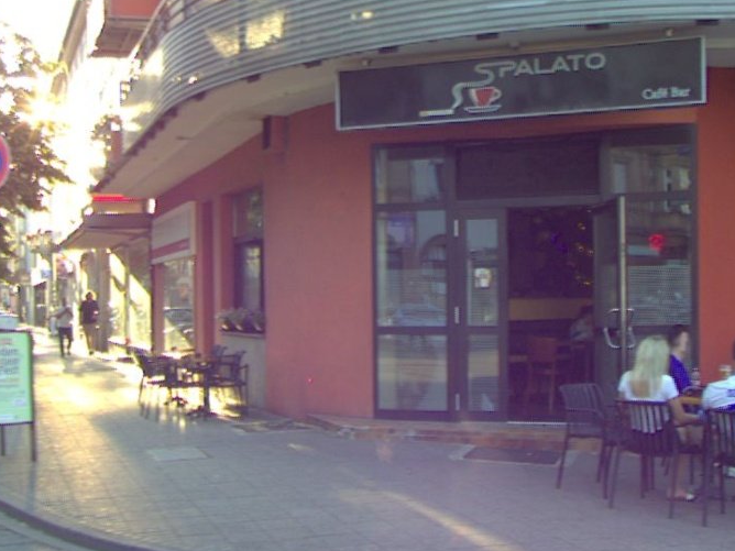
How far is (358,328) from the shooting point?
12462mm

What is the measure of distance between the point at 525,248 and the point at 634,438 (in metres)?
12.8

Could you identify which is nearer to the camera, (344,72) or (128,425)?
(344,72)

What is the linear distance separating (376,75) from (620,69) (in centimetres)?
229

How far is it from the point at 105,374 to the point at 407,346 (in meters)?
10.5

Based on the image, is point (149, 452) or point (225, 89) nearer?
point (149, 452)

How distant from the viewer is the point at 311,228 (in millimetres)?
13016

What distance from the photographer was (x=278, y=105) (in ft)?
43.6

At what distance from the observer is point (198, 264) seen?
62.7 feet

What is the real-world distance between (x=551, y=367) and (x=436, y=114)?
13.4 feet

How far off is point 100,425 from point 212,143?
5.25 m

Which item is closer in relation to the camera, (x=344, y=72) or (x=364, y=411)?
(x=344, y=72)

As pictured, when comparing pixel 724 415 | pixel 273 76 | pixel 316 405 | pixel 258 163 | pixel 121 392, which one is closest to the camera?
pixel 724 415

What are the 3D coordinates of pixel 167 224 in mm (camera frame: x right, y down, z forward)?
(-3987, -970, 21338)

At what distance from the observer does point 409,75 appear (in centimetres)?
1093

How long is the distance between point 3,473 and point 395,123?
5.55 m

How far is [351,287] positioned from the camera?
41.1 ft

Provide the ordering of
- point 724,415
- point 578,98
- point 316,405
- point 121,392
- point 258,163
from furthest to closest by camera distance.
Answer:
1. point 121,392
2. point 258,163
3. point 316,405
4. point 578,98
5. point 724,415

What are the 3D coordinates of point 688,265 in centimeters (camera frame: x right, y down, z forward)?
(322, -9, 1160)

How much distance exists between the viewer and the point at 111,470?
958 centimetres

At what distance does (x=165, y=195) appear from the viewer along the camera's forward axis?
73.4 ft

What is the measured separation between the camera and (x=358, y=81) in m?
11.1

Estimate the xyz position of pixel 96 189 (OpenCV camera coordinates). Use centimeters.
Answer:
(-605, -183, 2380)
